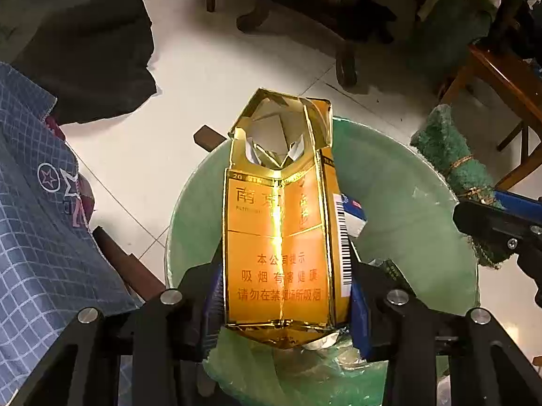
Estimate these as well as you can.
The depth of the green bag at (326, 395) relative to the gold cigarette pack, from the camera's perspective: farther.
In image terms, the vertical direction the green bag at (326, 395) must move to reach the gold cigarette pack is up.
